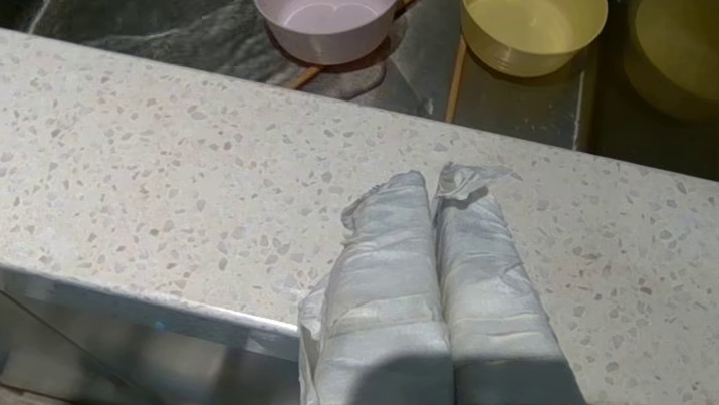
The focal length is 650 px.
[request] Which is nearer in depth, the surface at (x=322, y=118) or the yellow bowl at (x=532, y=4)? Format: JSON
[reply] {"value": "surface at (x=322, y=118)"}
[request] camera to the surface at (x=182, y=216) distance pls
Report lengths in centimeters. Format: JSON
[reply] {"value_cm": 23.7}
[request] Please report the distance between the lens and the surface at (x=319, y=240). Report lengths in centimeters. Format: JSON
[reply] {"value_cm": 23.6}
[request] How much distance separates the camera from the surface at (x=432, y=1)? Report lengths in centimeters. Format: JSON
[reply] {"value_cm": 57.7}
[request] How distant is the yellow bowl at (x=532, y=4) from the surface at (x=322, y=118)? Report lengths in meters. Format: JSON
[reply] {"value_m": 0.370}
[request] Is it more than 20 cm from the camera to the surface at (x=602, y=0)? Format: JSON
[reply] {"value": true}
